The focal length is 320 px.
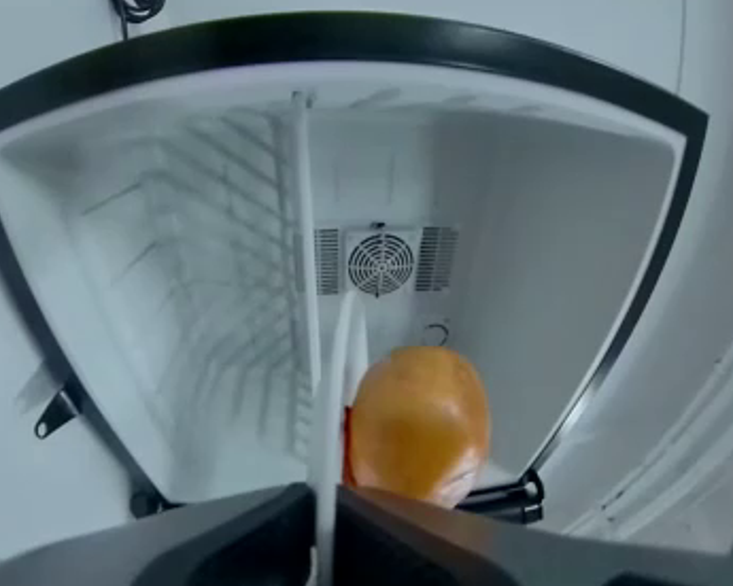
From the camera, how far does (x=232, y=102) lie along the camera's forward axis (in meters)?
0.15

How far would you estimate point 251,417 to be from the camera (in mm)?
379

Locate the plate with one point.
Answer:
[324, 421]

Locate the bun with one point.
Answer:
(419, 421)

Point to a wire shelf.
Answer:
(230, 243)

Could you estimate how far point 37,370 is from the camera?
16.2cm

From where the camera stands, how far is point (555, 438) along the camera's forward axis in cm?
29.3

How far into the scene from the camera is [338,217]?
364 millimetres

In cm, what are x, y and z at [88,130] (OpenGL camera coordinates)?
(-14.1, 9.1, -12.3)

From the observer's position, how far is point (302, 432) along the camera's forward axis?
0.37 meters

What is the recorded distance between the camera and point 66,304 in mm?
160

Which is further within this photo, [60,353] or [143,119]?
[60,353]

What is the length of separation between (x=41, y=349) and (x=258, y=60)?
0.788 ft

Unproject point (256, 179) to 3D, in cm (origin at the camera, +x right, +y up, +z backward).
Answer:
(-11.5, 12.4, -32.3)

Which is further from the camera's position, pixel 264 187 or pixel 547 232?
pixel 264 187

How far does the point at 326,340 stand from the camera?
443 millimetres

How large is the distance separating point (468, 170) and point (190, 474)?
1.547 feet

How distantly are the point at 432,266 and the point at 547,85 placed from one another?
0.29 m

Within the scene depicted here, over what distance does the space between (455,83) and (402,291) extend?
30.7cm

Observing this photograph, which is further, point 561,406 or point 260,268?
point 260,268
